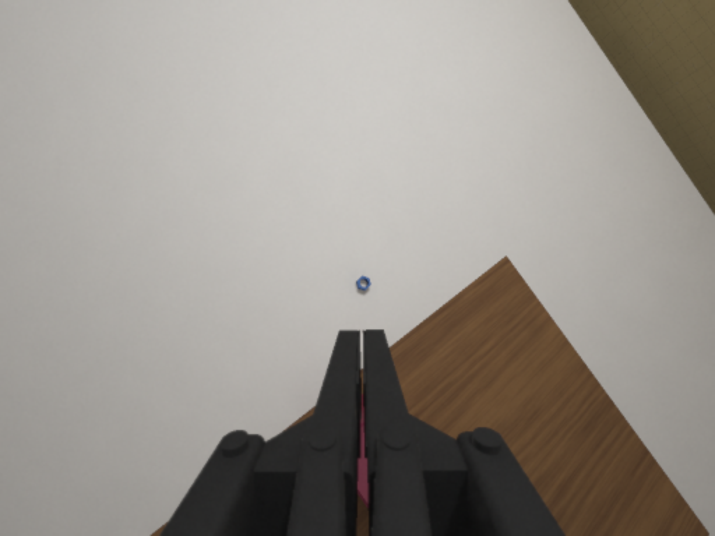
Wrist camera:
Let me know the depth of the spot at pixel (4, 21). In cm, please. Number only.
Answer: 21.1
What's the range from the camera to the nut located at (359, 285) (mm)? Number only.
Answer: 218
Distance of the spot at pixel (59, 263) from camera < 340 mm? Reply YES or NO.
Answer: YES.
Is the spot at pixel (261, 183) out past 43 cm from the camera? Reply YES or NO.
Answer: NO.
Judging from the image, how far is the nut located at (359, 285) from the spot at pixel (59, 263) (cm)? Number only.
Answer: 18.9
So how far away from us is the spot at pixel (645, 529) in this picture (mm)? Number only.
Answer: 227
